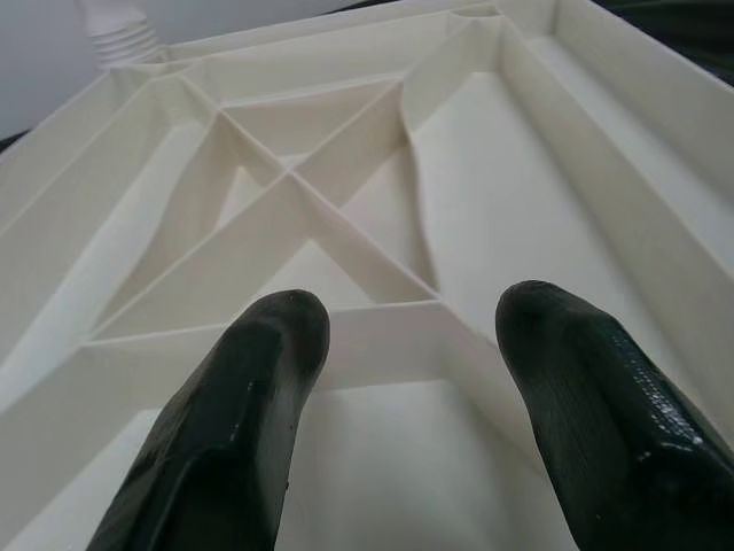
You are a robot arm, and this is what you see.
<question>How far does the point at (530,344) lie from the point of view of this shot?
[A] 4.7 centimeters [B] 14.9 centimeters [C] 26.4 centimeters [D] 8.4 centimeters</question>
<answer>D</answer>
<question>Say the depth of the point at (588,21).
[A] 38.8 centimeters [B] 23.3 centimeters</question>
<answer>B</answer>
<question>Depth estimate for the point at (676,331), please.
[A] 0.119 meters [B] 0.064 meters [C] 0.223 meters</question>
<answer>A</answer>
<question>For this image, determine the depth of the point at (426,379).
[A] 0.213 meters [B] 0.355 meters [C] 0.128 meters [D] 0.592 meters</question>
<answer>C</answer>
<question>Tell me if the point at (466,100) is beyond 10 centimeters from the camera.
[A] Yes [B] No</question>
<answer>A</answer>
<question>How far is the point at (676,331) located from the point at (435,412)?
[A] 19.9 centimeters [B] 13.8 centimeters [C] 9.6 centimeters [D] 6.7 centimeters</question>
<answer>D</answer>
